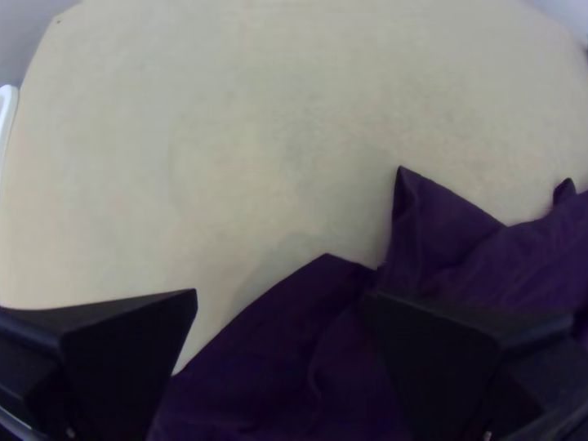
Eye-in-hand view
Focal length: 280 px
Input: For this image, determine the depth of the spot at <518, 226>. I need it in cm.
Output: 15.7 centimetres
Input: Which is nearer to us in this shot, the spot at <455, 198> or the spot at <415, 45>?
Output: the spot at <455, 198>
Input: The spot at <220, 349>: more than 6 centimetres from the lens or not? (Y/N)
Output: Y
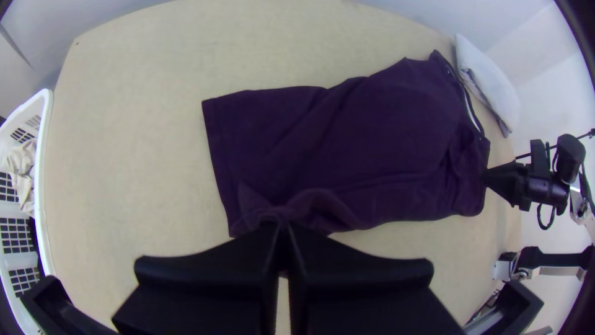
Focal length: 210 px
Input: For this image, determine the depth of the spot at <306, 25>. I need it in cm.
Output: 29.2 centimetres
Input: Which is nearer to us in this shot, the spot at <159, 200> or the spot at <354, 118>?
Output: the spot at <159, 200>
Input: The spot at <202, 247>: more than 10 centimetres from the lens or not? (Y/N)
Output: Y
